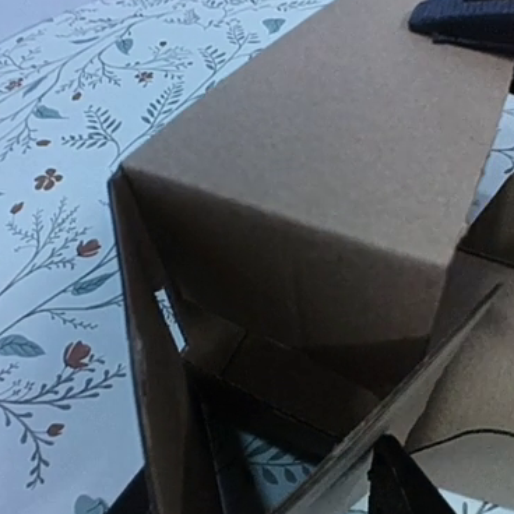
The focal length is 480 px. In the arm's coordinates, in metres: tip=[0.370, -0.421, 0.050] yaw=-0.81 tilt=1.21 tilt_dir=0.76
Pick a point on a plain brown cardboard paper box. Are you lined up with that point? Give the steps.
Plain brown cardboard paper box: pixel (294, 211)
Spot straight below the gripper: (280, 500)
Offset right in the image ≈ 0.002 m
Offset up in the image ≈ 0.023 m
Image right, in the arm's axes = (cos(yaw), sin(yaw)) = (cos(-0.81), sin(-0.81)) = (0.689, -0.724)
Image up, in the arm's axes = (-sin(yaw), cos(yaw)) = (0.724, 0.689)
Move = offset right · image right + offset up · image up = 0.002 · (0.689, -0.724) + 0.023 · (0.724, 0.689) = (0.018, 0.014) m
Goal = tip + move = (0.370, -0.421) + (0.018, 0.014) = (0.388, -0.407) m
Distance to move = √(0.018² + 0.014²) = 0.023 m
Lined up (within 0.02 m)? 0.023 ≥ 0.02, so no
